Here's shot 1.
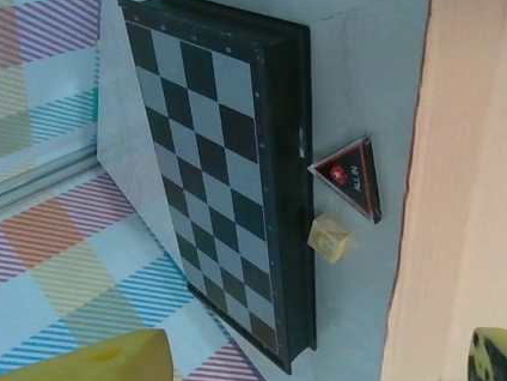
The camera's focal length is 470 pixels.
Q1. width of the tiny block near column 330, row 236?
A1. Just about 1.3 in.

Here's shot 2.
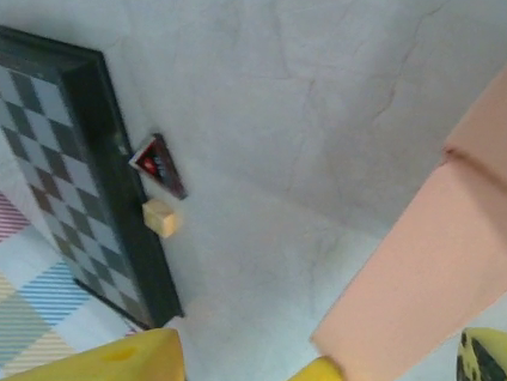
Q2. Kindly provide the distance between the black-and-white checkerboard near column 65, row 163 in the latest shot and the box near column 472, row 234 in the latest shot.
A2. approx 17.3 in

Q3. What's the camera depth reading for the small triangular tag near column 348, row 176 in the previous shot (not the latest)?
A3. I'd say 13.5 in.

